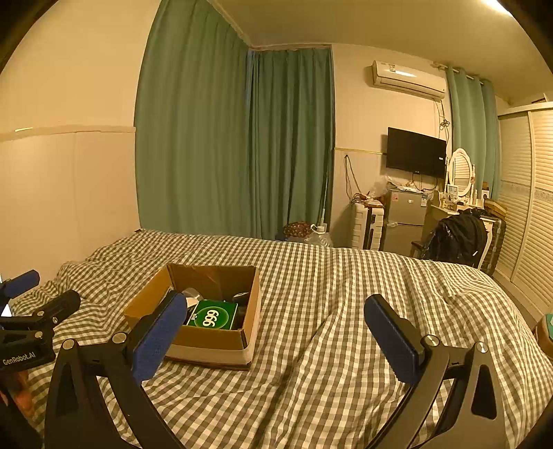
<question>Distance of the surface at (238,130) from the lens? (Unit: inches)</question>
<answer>77.7 in.</answer>
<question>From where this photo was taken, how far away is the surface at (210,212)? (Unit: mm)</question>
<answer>1645 mm.</answer>
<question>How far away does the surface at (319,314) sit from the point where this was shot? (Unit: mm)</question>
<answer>419 mm.</answer>
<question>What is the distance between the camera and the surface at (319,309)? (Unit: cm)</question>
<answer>43.4 cm.</answer>
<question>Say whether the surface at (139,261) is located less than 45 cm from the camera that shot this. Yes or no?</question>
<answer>No.</answer>
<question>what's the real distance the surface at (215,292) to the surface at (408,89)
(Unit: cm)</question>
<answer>258.1 cm.</answer>
